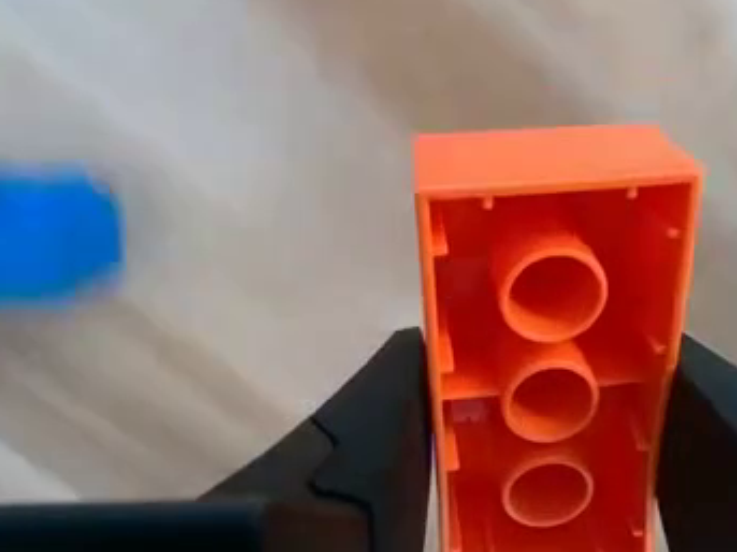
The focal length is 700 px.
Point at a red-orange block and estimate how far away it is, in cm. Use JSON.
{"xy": [555, 207], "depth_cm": 9.0}
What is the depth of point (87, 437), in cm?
18.4
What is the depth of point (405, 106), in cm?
17.4
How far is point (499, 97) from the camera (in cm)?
17.5
